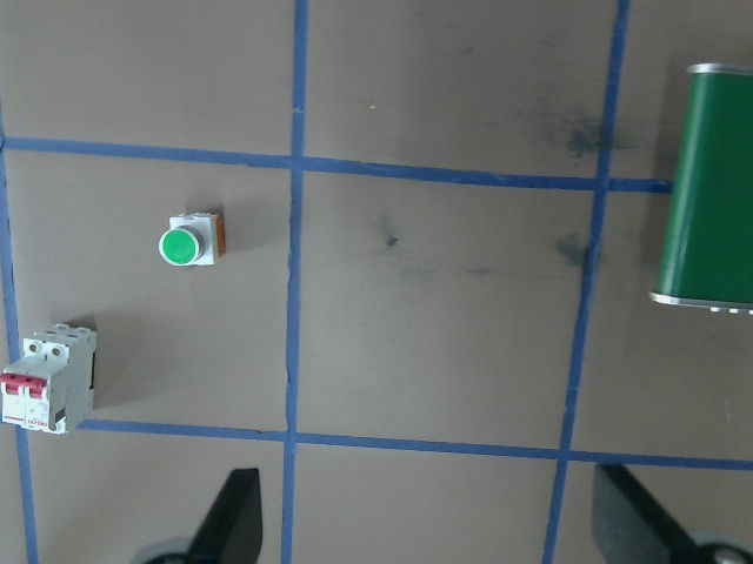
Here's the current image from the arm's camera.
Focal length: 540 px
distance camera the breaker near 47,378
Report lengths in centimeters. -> 40.2 centimetres
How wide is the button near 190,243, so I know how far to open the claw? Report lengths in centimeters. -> 2.8 centimetres
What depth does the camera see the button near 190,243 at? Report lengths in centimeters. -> 38.6 centimetres
